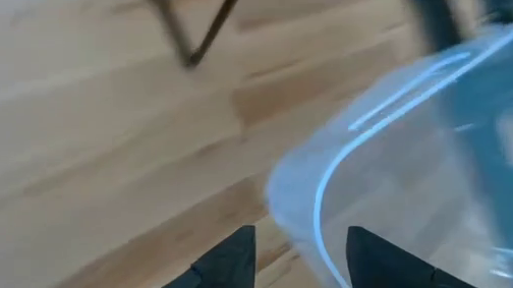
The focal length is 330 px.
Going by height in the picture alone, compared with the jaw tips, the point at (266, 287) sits lower.
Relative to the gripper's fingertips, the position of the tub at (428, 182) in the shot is higher.
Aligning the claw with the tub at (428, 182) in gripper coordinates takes 207 millimeters right and 104 millimeters down.
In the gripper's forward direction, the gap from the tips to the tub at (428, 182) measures 353 millimeters.
